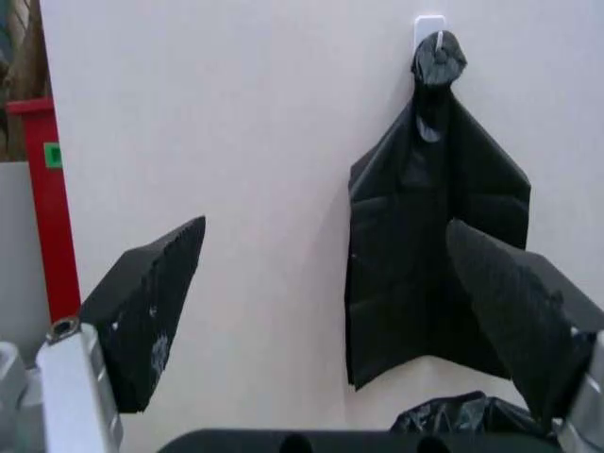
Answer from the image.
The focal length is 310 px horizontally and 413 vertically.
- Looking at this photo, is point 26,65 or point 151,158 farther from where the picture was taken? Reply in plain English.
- That's point 26,65.
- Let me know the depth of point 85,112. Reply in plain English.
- 0.482m or so.
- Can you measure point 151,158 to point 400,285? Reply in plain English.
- Best guess: 0.438m.
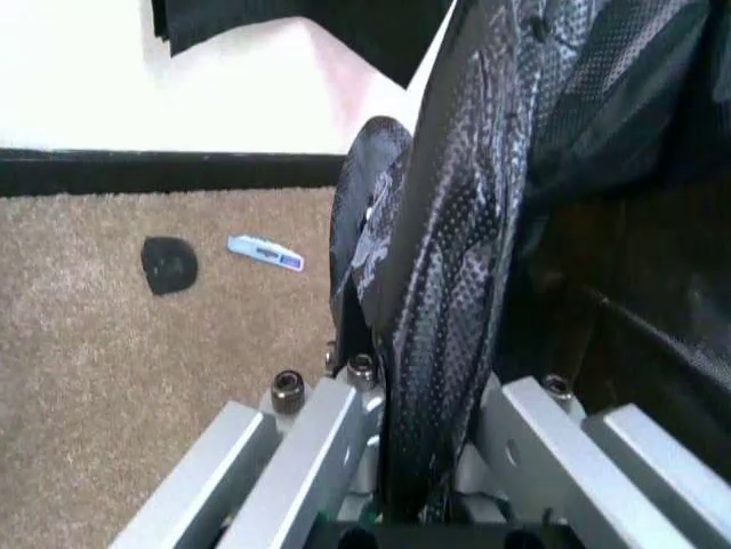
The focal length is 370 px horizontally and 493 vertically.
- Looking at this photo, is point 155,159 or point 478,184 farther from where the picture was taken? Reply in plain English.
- That's point 155,159.
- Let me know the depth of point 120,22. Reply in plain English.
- 0.326m or so.
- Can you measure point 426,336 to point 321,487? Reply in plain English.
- Best guess: 0.033m.
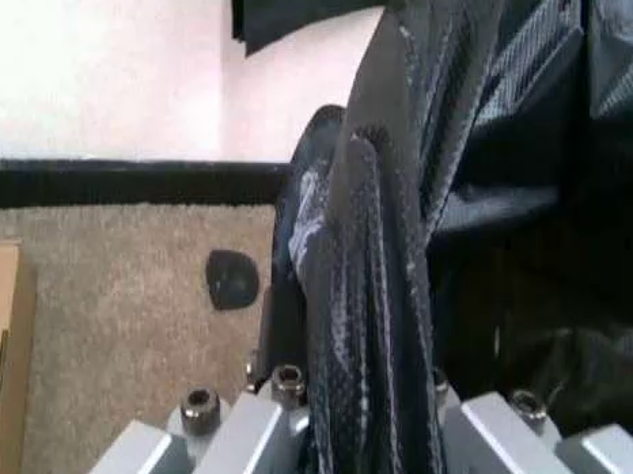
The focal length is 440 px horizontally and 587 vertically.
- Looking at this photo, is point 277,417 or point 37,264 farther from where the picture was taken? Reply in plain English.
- That's point 37,264.
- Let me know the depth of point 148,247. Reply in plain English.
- 0.490m or so.
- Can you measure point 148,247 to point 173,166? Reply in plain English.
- Best guess: 0.074m.
